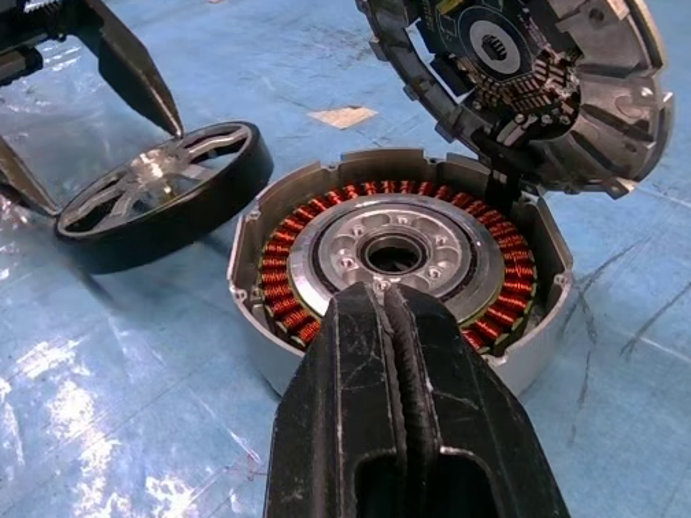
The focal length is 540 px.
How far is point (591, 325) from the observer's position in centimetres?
16.8

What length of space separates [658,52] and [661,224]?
4.95 inches

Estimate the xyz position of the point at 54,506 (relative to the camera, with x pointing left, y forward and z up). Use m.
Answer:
(0.075, 0.136, -0.064)

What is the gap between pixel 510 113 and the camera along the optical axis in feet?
0.496

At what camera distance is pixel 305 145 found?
261 mm

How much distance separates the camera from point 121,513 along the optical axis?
0.442 ft

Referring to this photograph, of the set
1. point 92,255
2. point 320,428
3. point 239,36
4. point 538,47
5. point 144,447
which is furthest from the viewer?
point 239,36

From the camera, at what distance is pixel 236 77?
328 mm

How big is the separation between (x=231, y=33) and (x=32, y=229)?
0.756 feet

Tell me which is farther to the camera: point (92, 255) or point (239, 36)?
point (239, 36)

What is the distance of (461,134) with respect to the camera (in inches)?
6.90

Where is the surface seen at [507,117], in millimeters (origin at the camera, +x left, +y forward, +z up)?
(-45, 153, 40)

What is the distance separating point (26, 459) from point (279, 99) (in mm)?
218

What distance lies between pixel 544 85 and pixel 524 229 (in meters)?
0.048

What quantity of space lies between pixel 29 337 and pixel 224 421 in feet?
0.261

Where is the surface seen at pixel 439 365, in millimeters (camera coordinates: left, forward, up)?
(-12, 72, -14)

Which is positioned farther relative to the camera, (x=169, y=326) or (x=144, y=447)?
(x=169, y=326)

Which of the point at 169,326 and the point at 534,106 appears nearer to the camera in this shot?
the point at 534,106

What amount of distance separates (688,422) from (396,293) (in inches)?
4.04

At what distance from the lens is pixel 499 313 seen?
5.51 inches

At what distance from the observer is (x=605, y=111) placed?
0.381ft

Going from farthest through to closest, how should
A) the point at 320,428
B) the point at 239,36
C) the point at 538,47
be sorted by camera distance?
1. the point at 239,36
2. the point at 538,47
3. the point at 320,428

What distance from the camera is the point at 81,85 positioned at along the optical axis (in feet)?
1.086
